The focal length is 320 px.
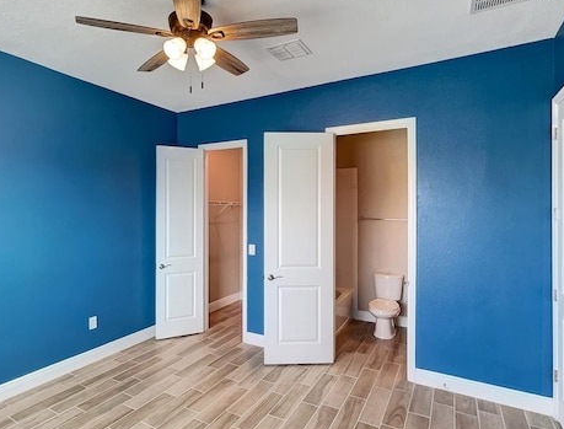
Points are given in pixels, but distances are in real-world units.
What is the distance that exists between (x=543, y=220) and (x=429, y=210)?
746 millimetres

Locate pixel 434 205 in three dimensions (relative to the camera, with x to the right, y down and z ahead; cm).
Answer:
(129, -7, 299)

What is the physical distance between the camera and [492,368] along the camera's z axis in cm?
281

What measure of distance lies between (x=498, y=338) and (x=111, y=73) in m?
4.08

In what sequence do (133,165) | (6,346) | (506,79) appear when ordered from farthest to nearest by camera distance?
(133,165) → (506,79) → (6,346)

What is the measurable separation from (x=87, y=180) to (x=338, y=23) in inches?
104

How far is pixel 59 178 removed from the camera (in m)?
2.77

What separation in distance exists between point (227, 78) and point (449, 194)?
2290 mm

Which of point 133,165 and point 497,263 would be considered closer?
point 497,263

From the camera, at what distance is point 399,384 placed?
296 cm

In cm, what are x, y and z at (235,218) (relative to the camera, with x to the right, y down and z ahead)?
(-88, 7, 567)

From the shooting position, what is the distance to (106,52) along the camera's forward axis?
2.50 metres

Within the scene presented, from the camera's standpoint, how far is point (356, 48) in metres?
2.71

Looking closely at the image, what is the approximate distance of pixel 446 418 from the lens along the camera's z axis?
2506 millimetres

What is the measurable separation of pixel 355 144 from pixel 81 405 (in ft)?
14.2

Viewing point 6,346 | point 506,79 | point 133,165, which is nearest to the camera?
point 6,346

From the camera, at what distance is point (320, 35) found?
2.47m

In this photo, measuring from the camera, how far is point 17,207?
7.99ft

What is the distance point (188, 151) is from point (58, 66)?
158 cm

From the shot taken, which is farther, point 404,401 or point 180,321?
point 180,321

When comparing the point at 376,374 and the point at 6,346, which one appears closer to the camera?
the point at 6,346

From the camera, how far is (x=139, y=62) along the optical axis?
2.71m

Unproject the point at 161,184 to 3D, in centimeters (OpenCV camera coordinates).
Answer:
(-148, -36, 372)
